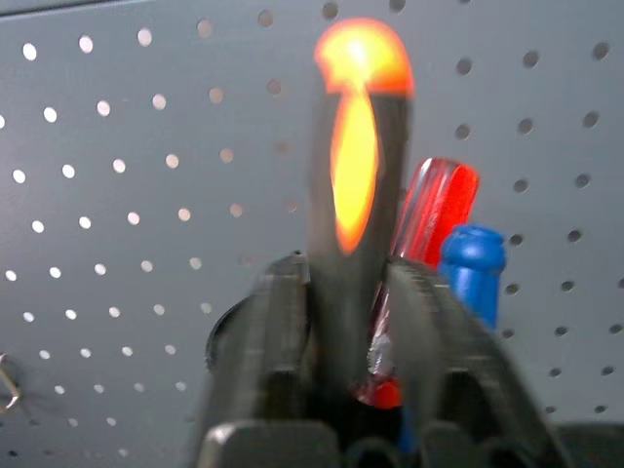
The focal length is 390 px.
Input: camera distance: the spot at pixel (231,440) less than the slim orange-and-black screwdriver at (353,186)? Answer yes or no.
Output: yes
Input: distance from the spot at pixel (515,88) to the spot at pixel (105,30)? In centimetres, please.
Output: It comes to 16.1 centimetres.
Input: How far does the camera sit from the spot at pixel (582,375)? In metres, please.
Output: It's roughly 0.193 metres from the lens.
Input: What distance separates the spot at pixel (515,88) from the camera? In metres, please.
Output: It's 0.144 metres away.
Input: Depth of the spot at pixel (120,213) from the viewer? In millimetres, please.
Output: 179 millimetres, roughly.
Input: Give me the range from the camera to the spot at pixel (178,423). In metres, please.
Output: Roughly 0.220 metres from the viewpoint.
